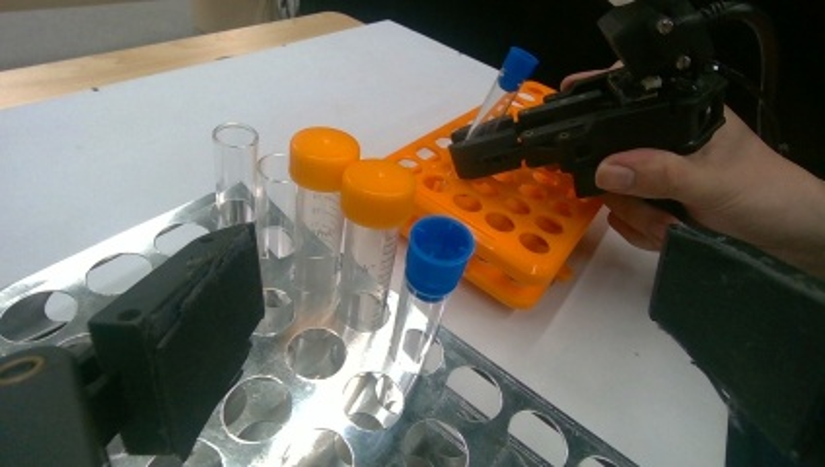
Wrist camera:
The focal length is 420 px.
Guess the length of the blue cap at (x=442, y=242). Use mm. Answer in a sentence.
It's about 21 millimeters long.
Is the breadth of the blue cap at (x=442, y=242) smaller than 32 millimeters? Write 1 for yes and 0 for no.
1
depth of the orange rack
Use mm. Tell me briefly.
Approximately 261 millimeters.
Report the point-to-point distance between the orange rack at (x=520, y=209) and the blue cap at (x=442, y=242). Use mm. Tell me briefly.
About 165 millimeters apart.
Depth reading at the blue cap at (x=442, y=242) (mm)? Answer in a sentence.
I'd say 109 millimeters.
